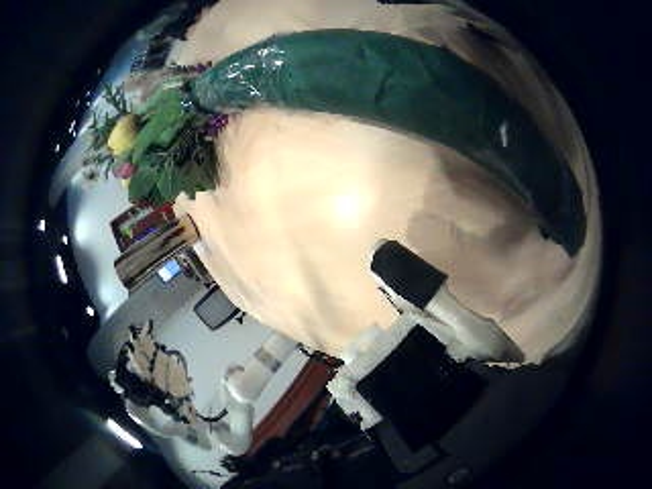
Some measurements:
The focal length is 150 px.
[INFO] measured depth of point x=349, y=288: 15 cm
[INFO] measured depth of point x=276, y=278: 23 cm
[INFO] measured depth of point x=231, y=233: 24 cm
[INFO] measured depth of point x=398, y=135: 7 cm
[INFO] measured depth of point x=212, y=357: 148 cm
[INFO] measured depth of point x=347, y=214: 11 cm
